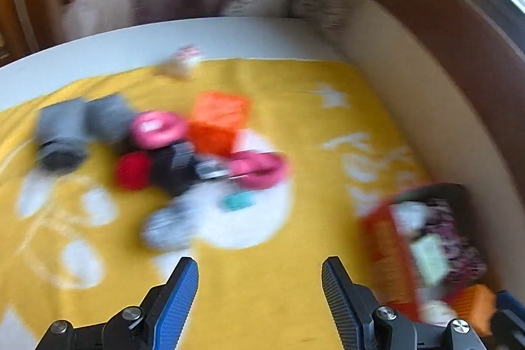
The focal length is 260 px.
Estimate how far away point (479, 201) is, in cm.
27.9
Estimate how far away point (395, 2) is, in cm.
29.9
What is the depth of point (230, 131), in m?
0.26
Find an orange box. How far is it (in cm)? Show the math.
Pixel: (220, 122)
Endpoints: (189, 115), (242, 130)
Apparent size = √((242 − 189)² + (130 − 115)²) = 55 px
Actual size ≈ 5.7 cm
Distance = focal length × actual size / apparent size = 260 × 5.7 / 55 = 26.9 cm
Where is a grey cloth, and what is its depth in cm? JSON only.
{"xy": [171, 223], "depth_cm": 21.5}
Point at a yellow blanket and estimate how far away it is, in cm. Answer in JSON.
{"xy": [276, 320], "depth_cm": 22.5}
